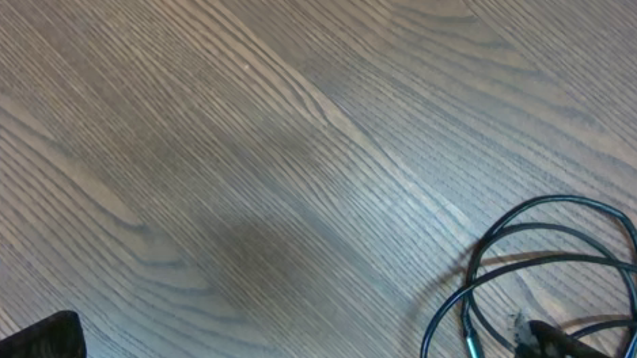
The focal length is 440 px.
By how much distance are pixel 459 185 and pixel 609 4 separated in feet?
0.591

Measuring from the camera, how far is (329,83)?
1.099ft

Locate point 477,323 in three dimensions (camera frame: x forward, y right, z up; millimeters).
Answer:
(321, 115, -105)

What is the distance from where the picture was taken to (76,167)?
0.331 meters

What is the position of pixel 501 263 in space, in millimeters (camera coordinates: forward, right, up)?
(324, 133, -62)

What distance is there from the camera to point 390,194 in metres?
0.328

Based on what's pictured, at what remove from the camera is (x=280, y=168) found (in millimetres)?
330

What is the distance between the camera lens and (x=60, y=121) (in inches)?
13.13

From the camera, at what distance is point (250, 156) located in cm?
33.1

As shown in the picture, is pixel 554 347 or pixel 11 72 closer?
pixel 554 347

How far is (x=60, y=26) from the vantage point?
34.0cm

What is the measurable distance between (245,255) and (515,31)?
26.4 cm

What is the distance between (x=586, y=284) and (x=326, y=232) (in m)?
0.192

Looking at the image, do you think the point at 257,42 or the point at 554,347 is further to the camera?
the point at 257,42

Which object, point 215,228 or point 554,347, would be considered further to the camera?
point 215,228

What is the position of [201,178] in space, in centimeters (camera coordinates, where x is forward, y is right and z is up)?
(32.9, -8.8, 0.0)

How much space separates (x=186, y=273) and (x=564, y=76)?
0.318 metres

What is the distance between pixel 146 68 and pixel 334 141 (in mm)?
156

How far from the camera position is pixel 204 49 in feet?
1.107

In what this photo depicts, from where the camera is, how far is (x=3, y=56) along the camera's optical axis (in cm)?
33.8

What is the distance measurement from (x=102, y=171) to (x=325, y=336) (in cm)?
20.8
